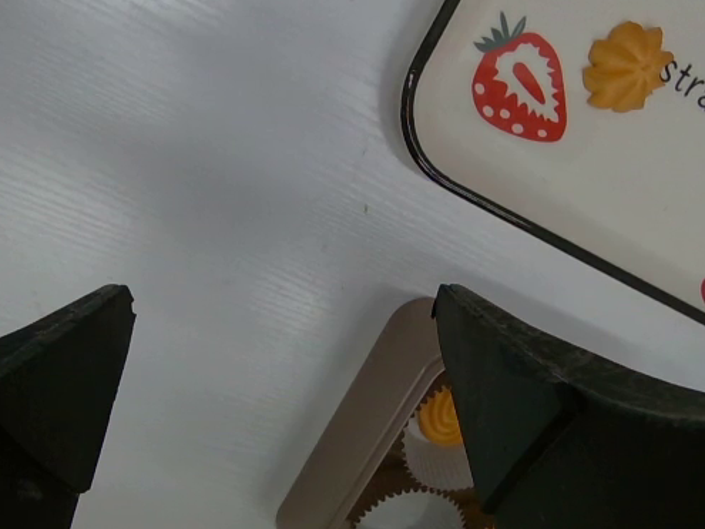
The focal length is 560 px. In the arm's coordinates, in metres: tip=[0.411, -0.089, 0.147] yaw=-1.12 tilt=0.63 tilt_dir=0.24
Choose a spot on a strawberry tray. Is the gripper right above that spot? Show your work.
Strawberry tray: at (580, 84)
Going straight down, the gripper lands at: (252, 196)
Offset right in the picture ≈ 0.164 m
Offset up in the picture ≈ 0.053 m
Picture right, in the arm's axes = (cos(yaw), sin(yaw)) = (cos(-1.12), sin(-1.12)) = (0.436, -0.900)
Picture up, in the arm's axes = (-sin(yaw), cos(yaw)) = (0.900, 0.436)
Move = offset right · picture right + offset up · picture up = 0.164 · (0.436, -0.900) + 0.053 · (0.900, 0.436) = (0.119, -0.124) m
Goal = tip + move = (0.411, -0.089) + (0.119, -0.124) = (0.530, -0.213) m
Length of the move = √(0.119² + (-0.124)²) = 0.172 m
Lined up (within 0.02 m)? 0.172 ≥ 0.02, so no
